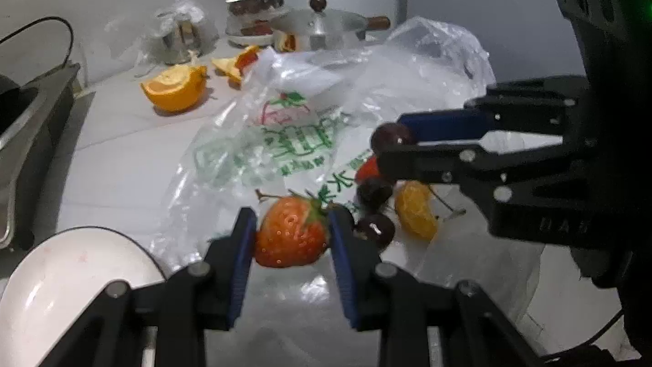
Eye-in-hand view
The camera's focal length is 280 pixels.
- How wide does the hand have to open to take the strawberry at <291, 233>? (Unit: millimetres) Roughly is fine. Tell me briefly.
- Close to 28 mm.
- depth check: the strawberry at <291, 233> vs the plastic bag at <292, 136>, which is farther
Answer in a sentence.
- The plastic bag sits farther back.
